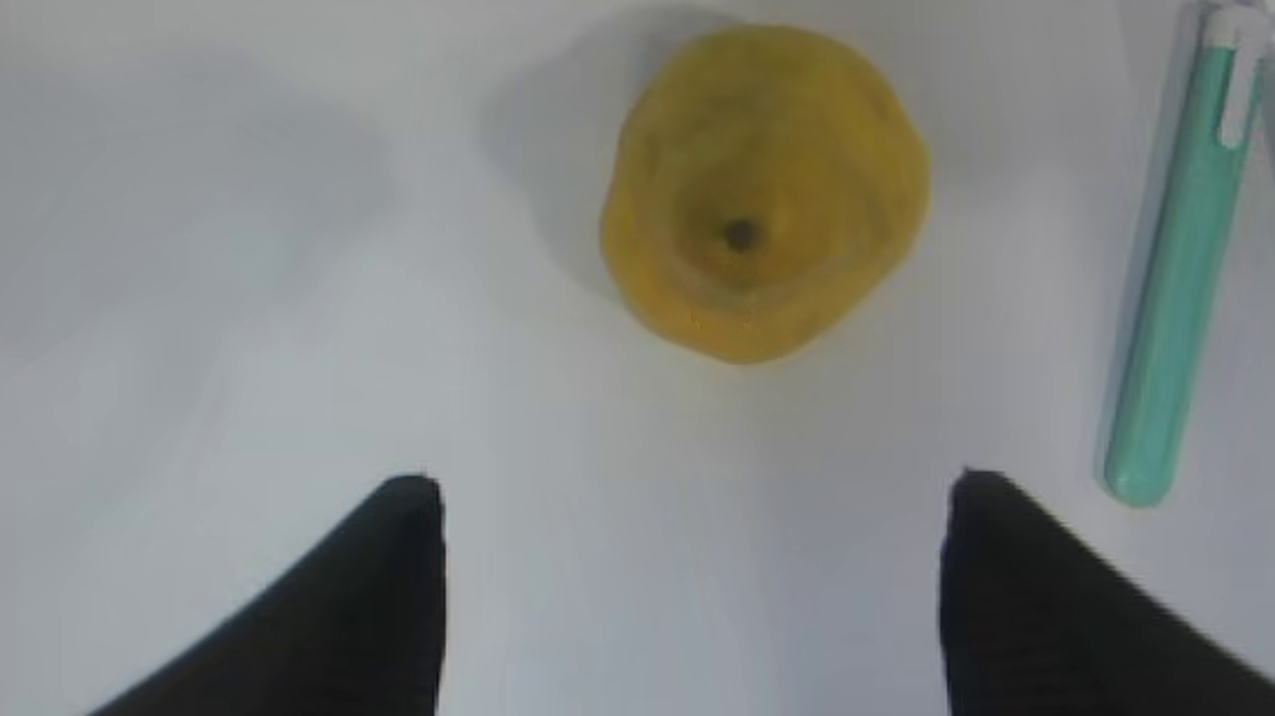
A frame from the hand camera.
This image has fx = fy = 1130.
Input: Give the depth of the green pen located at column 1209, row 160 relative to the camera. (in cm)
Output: around 28.7 centimetres
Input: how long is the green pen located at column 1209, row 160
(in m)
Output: around 0.129 metres
